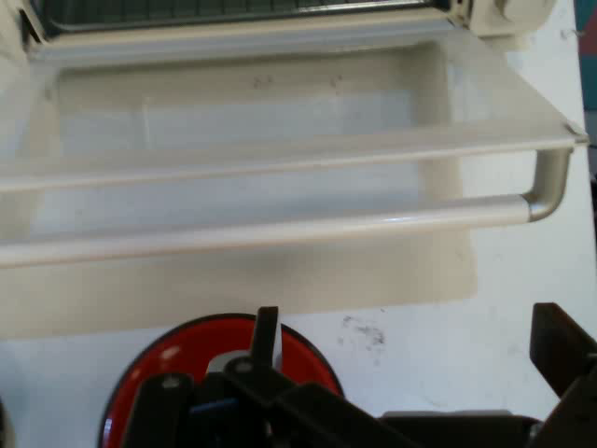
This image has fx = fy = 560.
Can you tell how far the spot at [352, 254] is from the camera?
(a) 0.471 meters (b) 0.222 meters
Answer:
a
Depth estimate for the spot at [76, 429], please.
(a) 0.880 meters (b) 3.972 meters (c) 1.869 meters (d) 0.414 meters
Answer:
d
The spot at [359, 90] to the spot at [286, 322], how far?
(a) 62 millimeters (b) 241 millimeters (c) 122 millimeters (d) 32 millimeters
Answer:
b
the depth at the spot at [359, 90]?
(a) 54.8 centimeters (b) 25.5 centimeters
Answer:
a
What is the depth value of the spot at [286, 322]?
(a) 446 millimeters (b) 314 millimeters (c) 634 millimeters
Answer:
a
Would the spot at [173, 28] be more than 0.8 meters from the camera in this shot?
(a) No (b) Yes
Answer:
a
